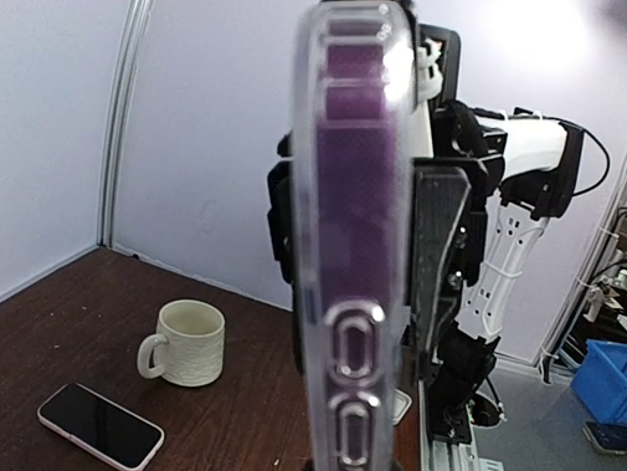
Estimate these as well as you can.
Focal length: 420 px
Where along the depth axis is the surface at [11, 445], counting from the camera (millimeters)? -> Looks like 345 millimeters.
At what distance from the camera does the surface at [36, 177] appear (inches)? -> It's 25.1 inches away.
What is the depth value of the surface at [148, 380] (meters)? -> The depth is 0.519 meters.
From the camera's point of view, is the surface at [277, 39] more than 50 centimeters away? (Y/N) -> Y
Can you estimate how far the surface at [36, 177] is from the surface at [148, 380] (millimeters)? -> Roughly 424 millimeters.
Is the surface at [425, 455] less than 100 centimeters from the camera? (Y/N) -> Y
